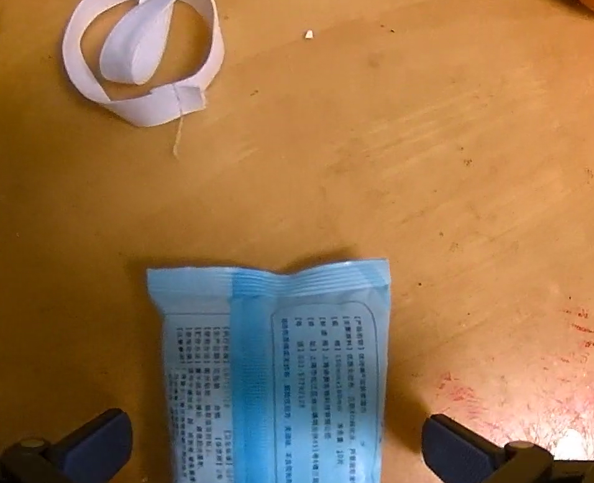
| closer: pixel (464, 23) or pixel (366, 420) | pixel (366, 420) |
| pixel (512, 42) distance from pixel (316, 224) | 12 centimeters |
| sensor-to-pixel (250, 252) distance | 16 centimeters |
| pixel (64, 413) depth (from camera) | 14 centimeters |
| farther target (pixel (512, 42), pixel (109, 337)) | pixel (512, 42) |
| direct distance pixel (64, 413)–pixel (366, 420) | 11 centimeters |
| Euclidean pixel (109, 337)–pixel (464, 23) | 19 centimeters |
